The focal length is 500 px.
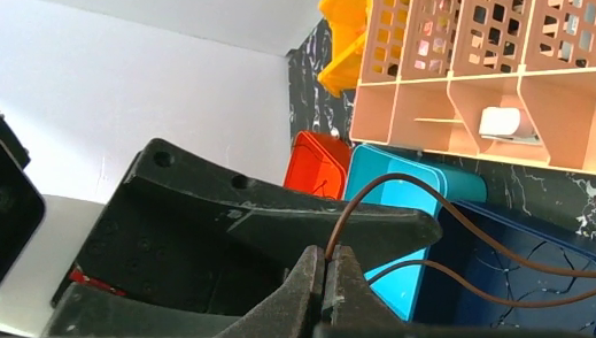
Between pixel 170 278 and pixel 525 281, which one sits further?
pixel 525 281

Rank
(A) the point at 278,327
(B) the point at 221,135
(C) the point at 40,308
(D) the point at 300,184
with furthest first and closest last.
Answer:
1. (B) the point at 221,135
2. (D) the point at 300,184
3. (C) the point at 40,308
4. (A) the point at 278,327

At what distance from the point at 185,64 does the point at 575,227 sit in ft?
2.565

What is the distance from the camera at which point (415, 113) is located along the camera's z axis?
500 millimetres

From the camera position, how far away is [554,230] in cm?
36.8

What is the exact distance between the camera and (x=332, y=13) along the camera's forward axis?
0.734m

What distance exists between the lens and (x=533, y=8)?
13.41 inches

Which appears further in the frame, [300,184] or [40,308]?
[300,184]

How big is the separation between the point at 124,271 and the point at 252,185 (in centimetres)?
5.8

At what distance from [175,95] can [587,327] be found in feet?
2.589

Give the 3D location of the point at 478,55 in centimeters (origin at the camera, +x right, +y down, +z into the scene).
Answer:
(15.8, -9.9, 42.6)

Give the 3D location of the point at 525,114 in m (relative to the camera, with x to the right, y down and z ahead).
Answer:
(0.174, -0.042, 0.366)

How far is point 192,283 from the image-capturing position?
201mm

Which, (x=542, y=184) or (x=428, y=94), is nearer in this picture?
(x=542, y=184)

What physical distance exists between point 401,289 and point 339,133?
0.958 ft

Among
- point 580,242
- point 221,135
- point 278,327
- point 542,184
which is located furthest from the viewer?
point 221,135

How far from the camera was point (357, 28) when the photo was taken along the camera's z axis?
75.4 cm

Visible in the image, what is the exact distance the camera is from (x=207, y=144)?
94.9cm

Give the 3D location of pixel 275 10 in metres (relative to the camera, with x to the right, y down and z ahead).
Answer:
(-0.039, -0.286, 0.935)

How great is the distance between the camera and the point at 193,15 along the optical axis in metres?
0.958

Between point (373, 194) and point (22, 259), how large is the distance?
1.610ft

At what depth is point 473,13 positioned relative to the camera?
0.418m

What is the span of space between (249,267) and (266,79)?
0.859m
